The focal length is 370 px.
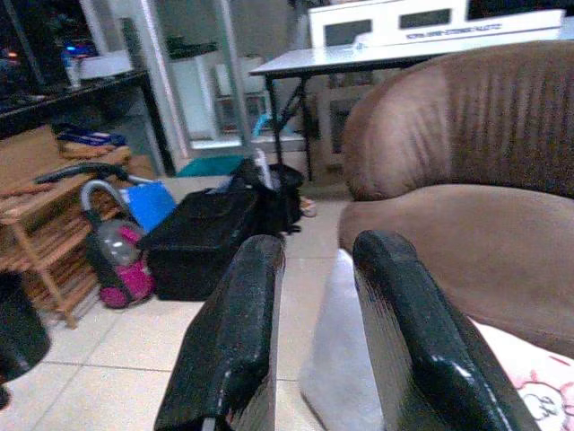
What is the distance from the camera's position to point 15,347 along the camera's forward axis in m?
1.101

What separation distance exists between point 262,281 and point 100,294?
143.5cm

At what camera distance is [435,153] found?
41.51 inches

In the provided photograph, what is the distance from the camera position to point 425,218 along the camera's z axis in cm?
88.3

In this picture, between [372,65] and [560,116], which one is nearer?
[560,116]

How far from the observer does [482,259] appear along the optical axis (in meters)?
0.740

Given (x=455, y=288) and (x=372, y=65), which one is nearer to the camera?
(x=455, y=288)

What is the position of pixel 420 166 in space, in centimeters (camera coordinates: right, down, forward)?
(38.4, -14.5, 105.9)

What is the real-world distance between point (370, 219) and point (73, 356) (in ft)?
3.386

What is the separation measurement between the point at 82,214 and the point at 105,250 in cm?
21.7

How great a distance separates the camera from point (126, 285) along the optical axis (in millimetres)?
1278

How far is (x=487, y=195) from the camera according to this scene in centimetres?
96.7

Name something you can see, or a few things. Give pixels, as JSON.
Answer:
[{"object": "white box", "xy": [422, 22]}]

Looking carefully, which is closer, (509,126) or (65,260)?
(509,126)

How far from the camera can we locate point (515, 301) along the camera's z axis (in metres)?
0.666

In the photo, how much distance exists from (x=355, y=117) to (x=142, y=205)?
0.918 metres

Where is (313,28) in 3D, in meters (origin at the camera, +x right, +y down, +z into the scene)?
(0.121, -0.916, 1.763)

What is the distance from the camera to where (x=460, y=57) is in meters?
1.047
